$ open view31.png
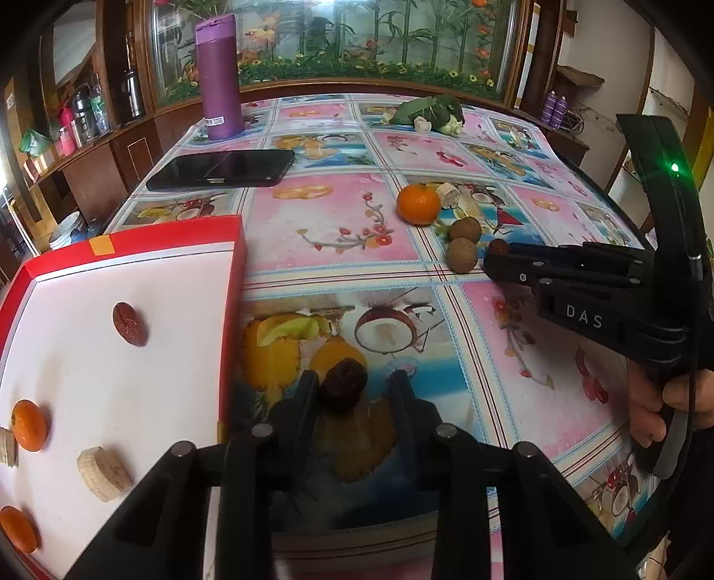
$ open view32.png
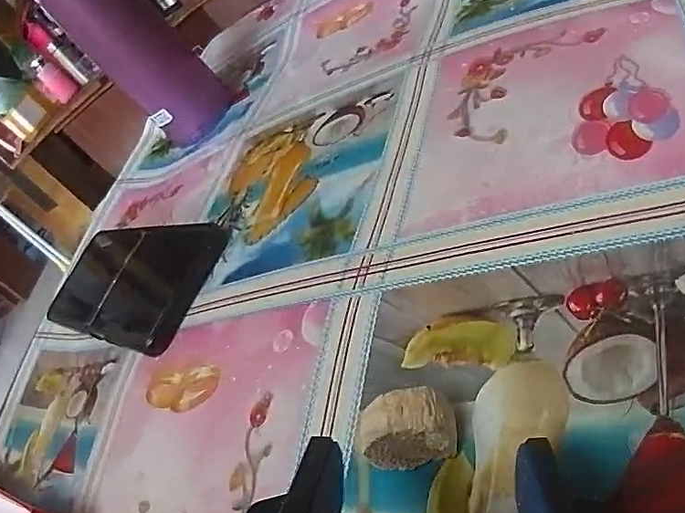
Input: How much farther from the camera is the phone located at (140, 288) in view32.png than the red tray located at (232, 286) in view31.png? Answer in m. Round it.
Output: 0.15
